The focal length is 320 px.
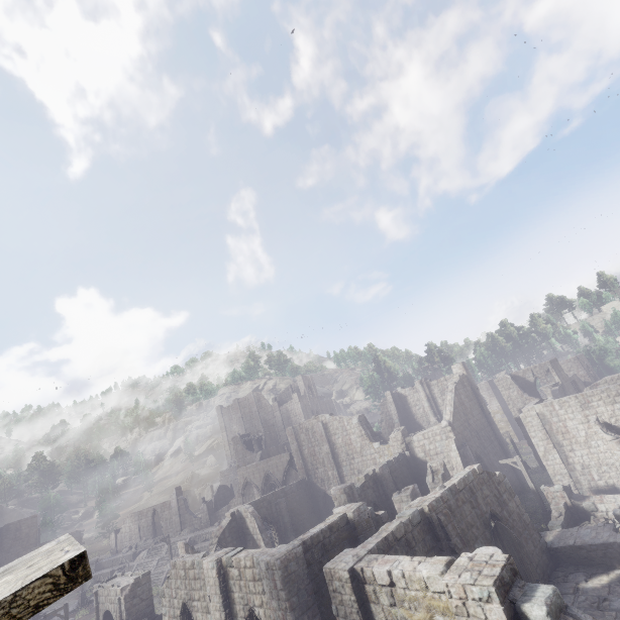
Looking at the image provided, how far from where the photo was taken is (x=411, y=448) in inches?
1185

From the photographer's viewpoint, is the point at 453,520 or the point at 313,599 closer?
the point at 313,599

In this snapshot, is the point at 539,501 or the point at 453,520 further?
the point at 539,501

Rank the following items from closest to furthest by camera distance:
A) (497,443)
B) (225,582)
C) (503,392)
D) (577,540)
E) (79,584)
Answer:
(79,584) < (225,582) < (577,540) < (497,443) < (503,392)

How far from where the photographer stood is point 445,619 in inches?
315

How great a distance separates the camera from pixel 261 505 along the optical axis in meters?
33.2

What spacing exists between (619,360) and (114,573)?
84583 mm

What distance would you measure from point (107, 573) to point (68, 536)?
61266 mm

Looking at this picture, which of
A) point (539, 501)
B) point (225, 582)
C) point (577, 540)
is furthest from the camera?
point (539, 501)

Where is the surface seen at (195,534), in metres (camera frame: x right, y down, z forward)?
(-15.35, 30.45, 43.08)

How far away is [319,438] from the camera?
3716cm

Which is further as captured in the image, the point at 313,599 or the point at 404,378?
the point at 404,378

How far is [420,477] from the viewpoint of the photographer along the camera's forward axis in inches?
1155

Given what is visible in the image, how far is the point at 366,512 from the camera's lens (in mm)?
16392

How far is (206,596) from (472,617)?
586 inches

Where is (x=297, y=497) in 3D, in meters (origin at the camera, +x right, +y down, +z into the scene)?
(-1.42, 21.46, 36.43)

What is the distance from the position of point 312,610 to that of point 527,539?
12.1 m

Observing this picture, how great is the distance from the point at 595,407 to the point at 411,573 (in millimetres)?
23059

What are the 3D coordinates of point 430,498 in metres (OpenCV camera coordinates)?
(5.28, 8.34, 14.13)

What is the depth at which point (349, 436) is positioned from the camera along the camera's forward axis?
114ft

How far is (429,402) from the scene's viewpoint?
38.1m

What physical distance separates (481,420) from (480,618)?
29851 millimetres

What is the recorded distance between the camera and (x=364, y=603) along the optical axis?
9844 millimetres
